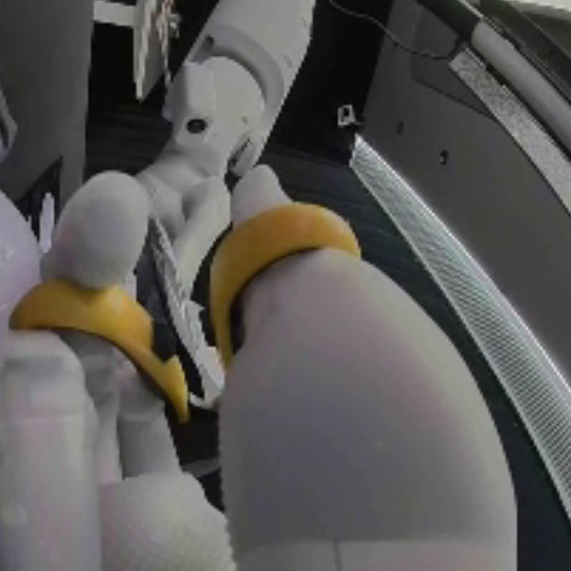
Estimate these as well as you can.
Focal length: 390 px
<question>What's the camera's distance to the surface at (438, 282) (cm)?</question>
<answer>206.2 cm.</answer>
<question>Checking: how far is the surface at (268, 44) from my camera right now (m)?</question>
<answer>0.367 m.</answer>
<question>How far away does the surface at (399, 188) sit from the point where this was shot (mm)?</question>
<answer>2511 mm.</answer>
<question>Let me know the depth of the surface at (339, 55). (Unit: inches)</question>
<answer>110.7 in.</answer>
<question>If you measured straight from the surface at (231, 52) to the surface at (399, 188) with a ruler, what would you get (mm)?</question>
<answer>2319 mm.</answer>
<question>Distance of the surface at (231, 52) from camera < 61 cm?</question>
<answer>Yes.</answer>
